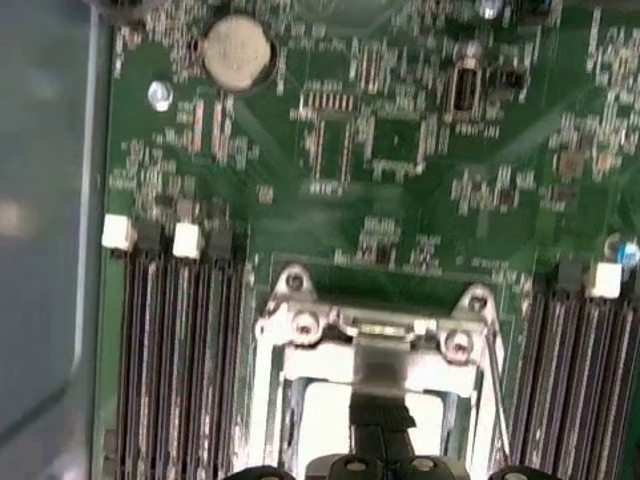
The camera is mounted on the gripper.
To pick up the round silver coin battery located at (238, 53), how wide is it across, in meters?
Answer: 0.021 m.
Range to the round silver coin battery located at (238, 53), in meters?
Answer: 0.151 m.
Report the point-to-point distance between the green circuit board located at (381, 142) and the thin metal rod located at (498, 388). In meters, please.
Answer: 0.083 m.
